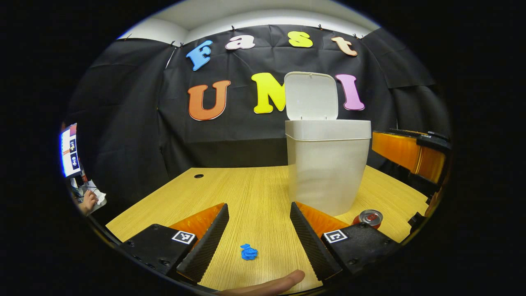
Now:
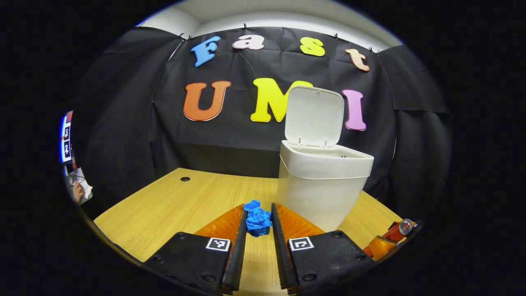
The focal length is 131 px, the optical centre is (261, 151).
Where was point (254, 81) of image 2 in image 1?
[252, 77]
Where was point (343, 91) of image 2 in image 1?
[336, 76]
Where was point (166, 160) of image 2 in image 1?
[178, 162]
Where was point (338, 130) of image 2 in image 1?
[336, 107]
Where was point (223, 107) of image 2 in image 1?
[226, 105]
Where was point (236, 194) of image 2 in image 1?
[250, 182]
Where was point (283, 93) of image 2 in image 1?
[281, 84]
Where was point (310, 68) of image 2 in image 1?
[302, 59]
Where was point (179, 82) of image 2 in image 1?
[181, 87]
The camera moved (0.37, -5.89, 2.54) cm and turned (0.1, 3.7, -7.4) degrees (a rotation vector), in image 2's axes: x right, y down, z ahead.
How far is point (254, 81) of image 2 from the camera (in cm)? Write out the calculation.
Same point in image 1: (252, 77)
Lens distortion: too large to triangulate
Depth: about 63.3 cm
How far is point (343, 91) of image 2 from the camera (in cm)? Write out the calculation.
Same point in image 1: (336, 76)
Lens distortion: too large to triangulate
Depth: about 62.4 cm
